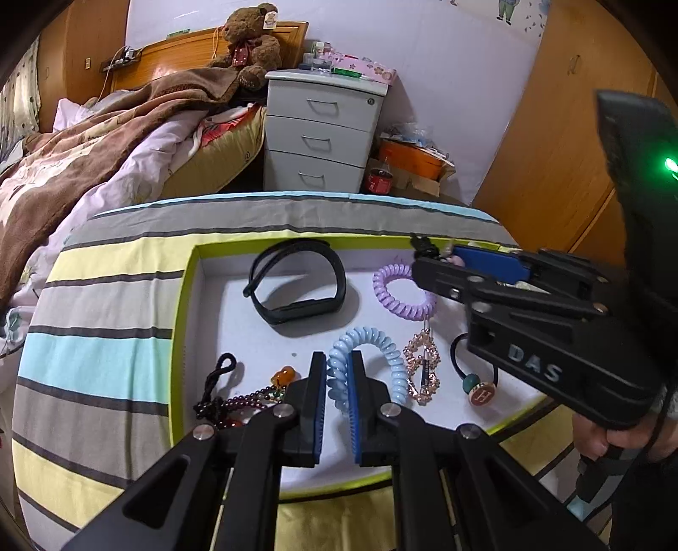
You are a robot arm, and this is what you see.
At which pixel can you see a grey three-drawer nightstand, and how far away, in cm?
=> <321, 135>, 77.6 cm
How far does the camera sit from the green-rimmed white tray seen at <186, 321> in cm? Digits only.
=> 13.3
Depth estimate for the spot at pixel <140, 360>, please. I need it in cm. Digits only.
=> 13.0
How far off is the spot at pixel <504, 297> from whoever took this picture in cm? Digits only.
=> 9.0
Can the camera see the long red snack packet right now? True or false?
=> false
